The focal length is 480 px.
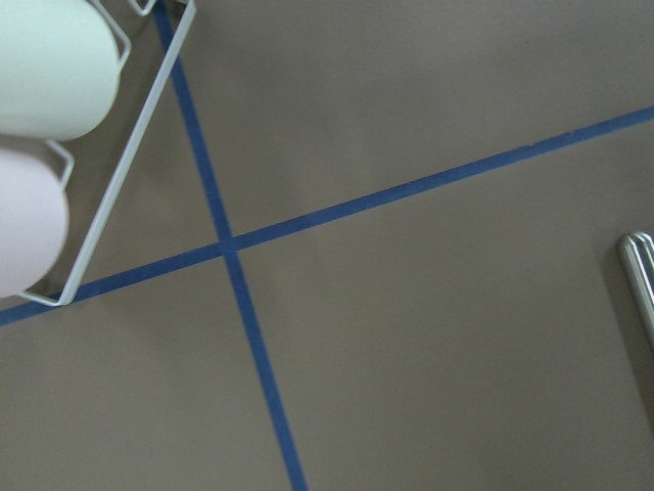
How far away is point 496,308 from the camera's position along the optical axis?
0.341 meters

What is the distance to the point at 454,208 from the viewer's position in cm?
34.5

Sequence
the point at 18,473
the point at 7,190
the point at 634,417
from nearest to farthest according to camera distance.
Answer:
the point at 7,190
the point at 18,473
the point at 634,417

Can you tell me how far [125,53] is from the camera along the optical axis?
13.03 inches

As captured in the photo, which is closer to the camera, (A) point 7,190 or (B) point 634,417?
(A) point 7,190

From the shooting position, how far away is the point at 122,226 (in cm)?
32.4

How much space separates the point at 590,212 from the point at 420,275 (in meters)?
0.138

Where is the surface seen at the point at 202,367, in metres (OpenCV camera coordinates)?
(-0.084, 0.080, 0.321)

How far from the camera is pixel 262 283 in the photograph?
0.329 m

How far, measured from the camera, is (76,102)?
22.8 centimetres

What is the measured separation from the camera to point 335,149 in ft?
1.119

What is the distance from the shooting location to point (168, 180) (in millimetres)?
329

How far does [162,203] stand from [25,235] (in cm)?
11.9

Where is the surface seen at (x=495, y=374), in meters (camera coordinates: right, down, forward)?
(0.119, 0.090, 0.337)

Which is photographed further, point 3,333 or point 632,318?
point 632,318

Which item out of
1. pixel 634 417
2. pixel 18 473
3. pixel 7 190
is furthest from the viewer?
pixel 634 417

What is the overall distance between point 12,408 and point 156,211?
15.8 centimetres

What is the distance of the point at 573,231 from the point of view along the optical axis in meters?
0.351

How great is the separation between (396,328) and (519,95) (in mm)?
197

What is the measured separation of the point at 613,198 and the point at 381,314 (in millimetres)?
196

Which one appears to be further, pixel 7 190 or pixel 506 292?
pixel 506 292

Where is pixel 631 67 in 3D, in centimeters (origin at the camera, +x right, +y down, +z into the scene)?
(23.5, -14.0, 36.6)

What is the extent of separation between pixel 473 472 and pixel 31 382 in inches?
11.97
